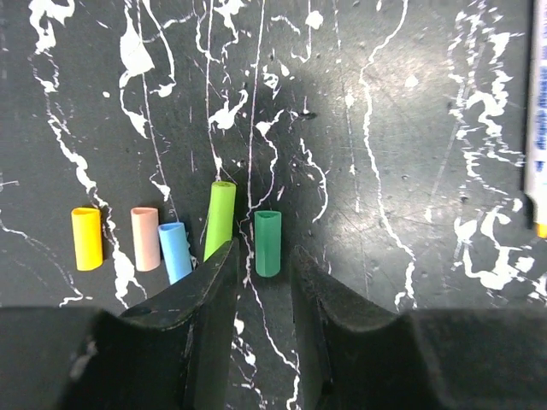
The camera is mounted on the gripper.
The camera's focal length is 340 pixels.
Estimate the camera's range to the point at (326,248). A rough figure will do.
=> 166 millimetres, roughly.
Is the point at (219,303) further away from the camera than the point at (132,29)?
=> no
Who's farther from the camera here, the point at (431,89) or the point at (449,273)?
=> The farther one is the point at (449,273).
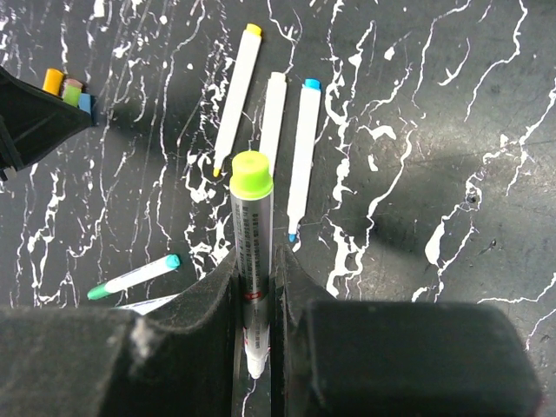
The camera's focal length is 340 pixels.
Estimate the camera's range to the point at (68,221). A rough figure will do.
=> 360 millimetres, roughly.
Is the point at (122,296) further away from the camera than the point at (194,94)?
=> yes
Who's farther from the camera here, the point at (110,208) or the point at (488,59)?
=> The farther one is the point at (110,208).
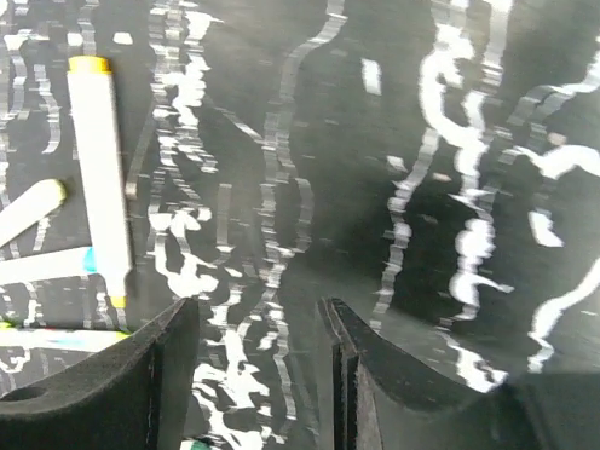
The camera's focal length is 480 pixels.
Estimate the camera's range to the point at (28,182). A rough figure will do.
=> 236 millimetres, roughly.
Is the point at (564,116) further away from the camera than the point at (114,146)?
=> no
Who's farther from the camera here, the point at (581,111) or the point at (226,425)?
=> The farther one is the point at (226,425).
